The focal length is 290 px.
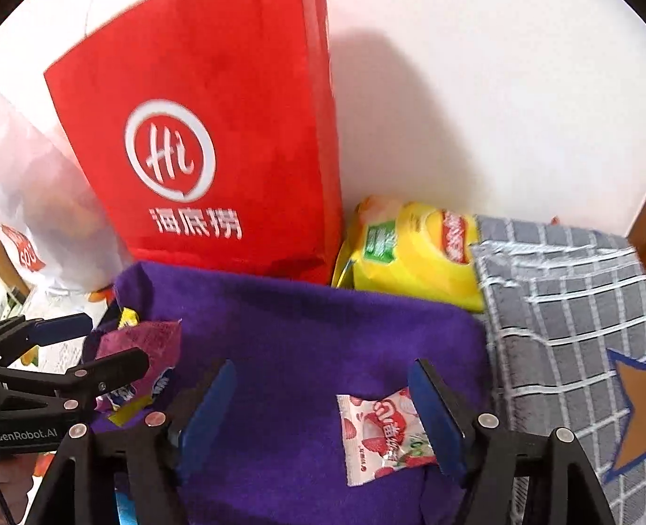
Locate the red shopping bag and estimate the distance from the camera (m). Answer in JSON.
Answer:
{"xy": [203, 163], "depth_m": 0.178}

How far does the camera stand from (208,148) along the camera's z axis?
0.554 feet

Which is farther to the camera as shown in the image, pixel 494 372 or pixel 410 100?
pixel 410 100

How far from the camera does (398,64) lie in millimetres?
214

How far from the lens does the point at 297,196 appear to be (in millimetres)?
186

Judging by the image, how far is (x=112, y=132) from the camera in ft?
0.534

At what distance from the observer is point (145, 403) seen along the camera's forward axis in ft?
0.580

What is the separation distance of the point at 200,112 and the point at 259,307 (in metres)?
0.169

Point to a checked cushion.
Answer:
(570, 322)

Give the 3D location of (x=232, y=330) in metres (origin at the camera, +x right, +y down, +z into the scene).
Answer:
(-0.080, 0.059, 0.245)

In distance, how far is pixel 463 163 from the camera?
0.891ft

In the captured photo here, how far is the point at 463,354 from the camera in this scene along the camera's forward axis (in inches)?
7.42

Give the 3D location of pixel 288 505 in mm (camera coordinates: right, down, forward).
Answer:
(-24, 163, 144)

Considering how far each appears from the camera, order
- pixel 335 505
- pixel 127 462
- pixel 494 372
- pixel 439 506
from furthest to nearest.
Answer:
pixel 494 372, pixel 335 505, pixel 439 506, pixel 127 462

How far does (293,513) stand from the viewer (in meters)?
0.139

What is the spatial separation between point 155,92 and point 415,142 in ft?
0.776

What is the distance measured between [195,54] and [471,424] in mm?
207

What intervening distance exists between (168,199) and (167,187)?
1.1 cm
